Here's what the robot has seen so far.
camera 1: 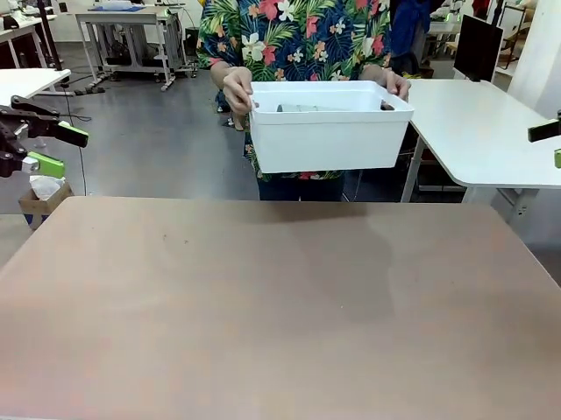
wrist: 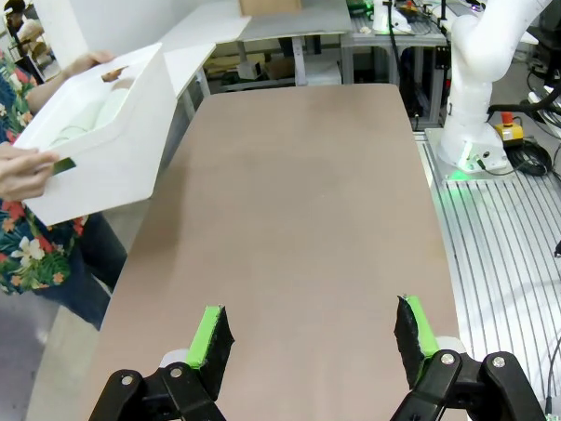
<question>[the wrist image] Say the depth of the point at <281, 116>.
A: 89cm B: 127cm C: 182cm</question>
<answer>A: 89cm</answer>
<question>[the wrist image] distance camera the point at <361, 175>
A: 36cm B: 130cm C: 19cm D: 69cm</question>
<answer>D: 69cm</answer>
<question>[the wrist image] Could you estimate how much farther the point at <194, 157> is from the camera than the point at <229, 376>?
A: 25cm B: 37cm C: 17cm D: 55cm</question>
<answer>B: 37cm</answer>
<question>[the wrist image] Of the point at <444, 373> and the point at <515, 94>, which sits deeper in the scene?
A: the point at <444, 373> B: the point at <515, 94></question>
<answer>B: the point at <515, 94></answer>
